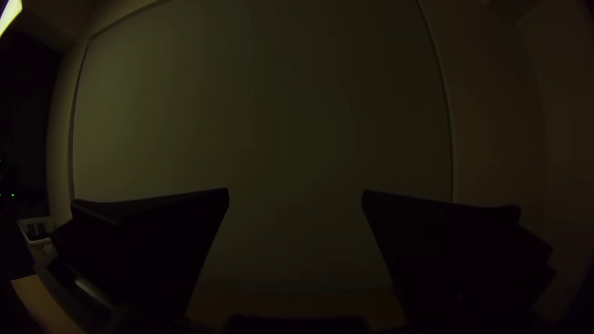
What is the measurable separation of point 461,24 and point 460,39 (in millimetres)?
102

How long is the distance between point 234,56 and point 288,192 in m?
0.473

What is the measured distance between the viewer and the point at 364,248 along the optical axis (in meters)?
0.590

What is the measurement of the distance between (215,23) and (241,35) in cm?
13.4

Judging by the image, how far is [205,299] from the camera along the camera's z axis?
1.556ft

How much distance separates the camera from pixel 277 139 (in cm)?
62.5

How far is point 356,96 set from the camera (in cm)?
62.9

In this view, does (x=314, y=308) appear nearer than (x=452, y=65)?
Yes

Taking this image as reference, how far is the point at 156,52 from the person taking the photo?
672 millimetres

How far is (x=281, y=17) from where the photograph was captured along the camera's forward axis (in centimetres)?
66.3

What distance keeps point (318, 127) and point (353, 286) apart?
549 millimetres

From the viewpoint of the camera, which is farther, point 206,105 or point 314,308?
point 206,105

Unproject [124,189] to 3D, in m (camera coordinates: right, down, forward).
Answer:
(-0.683, 0.194, 0.629)

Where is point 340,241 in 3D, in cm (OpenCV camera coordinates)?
(13.6, 31.0, 59.5)

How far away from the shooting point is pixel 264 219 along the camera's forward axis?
60.7 centimetres

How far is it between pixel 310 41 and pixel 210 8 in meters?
0.443

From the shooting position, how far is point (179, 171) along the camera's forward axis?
2.069 feet

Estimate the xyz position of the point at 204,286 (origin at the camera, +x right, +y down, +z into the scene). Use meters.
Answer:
(-0.314, 0.499, 0.556)

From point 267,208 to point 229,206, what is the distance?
12.0 cm

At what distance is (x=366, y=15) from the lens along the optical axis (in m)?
0.655
